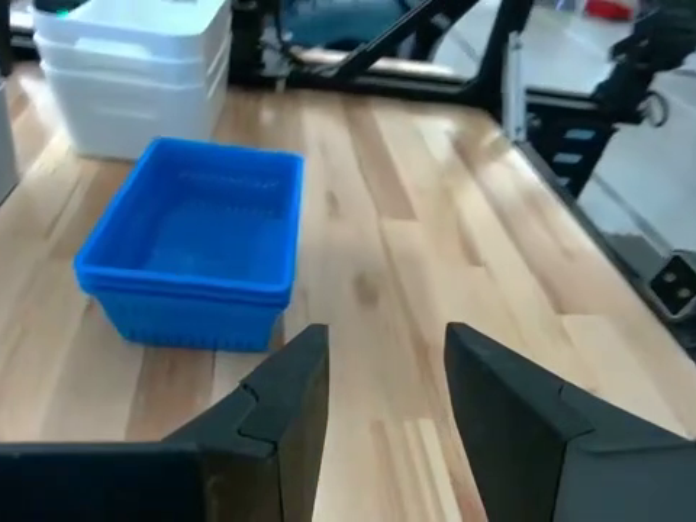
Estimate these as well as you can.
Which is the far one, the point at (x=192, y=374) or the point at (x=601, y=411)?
the point at (x=192, y=374)

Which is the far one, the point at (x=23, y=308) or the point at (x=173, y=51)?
the point at (x=173, y=51)

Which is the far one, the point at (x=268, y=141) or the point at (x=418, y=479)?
the point at (x=268, y=141)

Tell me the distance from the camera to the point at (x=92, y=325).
about 11.4 inches

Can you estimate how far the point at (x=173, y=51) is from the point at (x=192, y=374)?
about 10.4 inches

